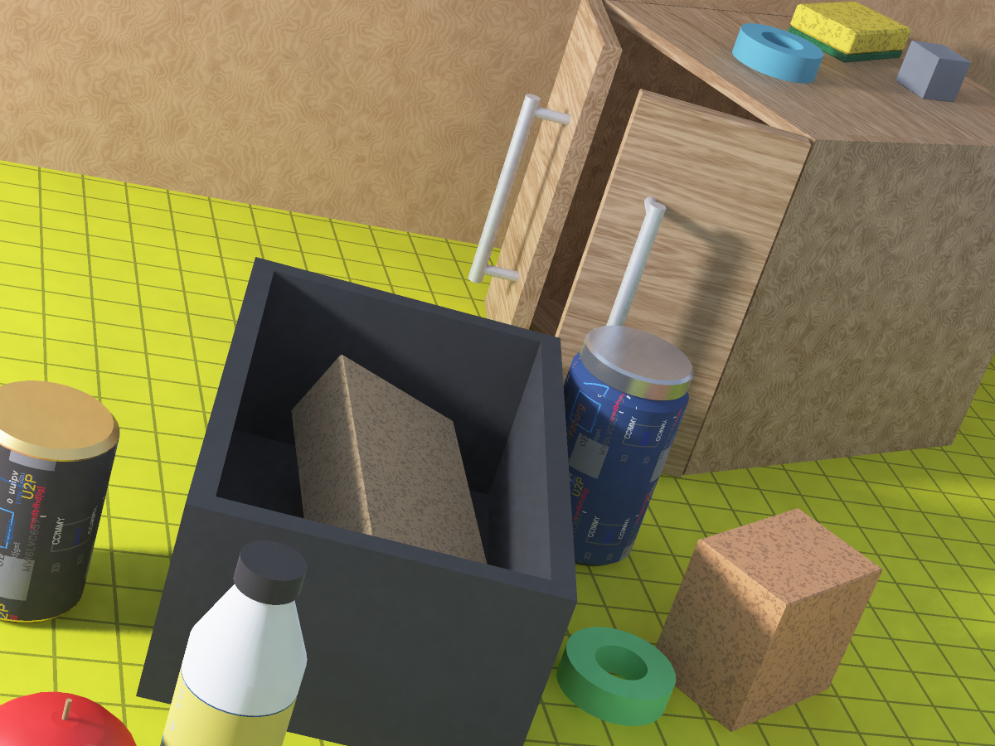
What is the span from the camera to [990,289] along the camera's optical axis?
146.1 centimetres

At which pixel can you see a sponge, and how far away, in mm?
(849, 31), 1444 mm

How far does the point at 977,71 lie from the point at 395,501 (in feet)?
2.702

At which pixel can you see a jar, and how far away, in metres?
(619, 434), 1.169 metres

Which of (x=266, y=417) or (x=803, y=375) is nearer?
(x=266, y=417)

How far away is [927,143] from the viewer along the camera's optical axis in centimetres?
132.1

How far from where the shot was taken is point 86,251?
1.404 m

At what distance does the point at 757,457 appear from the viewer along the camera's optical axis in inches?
55.40

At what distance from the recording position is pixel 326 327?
47.34 inches

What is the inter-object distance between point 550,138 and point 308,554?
0.555 metres

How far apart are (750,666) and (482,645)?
0.649 feet

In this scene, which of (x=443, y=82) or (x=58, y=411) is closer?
(x=58, y=411)

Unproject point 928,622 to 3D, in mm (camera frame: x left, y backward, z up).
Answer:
(-290, -1285, -168)

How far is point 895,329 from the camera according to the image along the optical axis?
1.418 meters

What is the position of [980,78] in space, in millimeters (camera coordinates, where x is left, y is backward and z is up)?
(-419, -1654, 256)

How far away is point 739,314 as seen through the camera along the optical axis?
129.9 centimetres

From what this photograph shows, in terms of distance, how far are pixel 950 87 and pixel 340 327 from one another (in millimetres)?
529

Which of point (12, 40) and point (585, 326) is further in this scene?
point (12, 40)

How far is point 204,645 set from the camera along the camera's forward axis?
32.98 inches
